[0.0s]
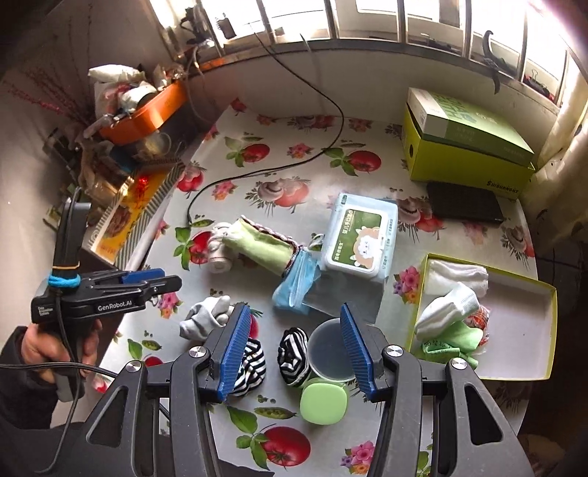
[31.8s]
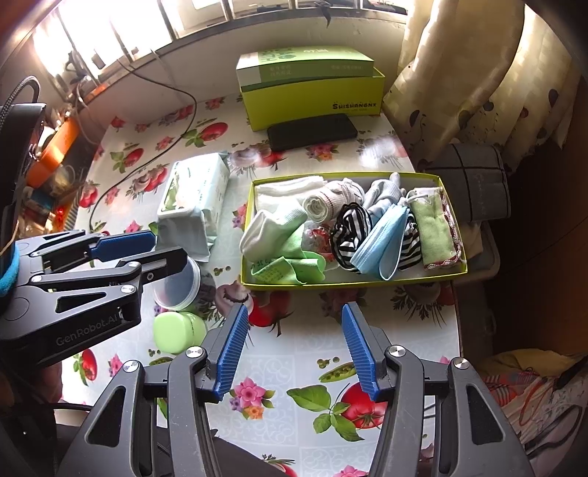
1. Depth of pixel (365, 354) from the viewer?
around 7.9 centimeters
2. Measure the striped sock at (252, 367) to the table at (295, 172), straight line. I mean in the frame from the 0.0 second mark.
around 35.6 centimeters
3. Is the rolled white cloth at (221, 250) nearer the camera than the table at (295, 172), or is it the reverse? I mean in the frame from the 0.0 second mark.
the rolled white cloth
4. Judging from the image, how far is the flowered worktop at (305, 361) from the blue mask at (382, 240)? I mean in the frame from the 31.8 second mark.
around 16.4 centimeters
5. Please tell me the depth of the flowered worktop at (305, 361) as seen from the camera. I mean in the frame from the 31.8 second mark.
around 24.4 centimeters
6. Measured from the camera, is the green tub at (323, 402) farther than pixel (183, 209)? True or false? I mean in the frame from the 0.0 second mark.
false
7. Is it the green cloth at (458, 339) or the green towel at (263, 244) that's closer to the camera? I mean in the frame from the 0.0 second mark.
the green cloth
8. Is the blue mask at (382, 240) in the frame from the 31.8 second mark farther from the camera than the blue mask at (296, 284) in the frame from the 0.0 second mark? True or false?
false
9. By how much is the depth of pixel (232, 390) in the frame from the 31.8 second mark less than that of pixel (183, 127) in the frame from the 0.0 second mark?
31.8 centimeters
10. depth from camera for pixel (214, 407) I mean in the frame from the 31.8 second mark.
around 22.9 centimeters
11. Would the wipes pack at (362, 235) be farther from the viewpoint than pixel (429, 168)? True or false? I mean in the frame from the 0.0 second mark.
false
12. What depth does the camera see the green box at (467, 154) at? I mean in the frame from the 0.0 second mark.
around 27.4 centimeters
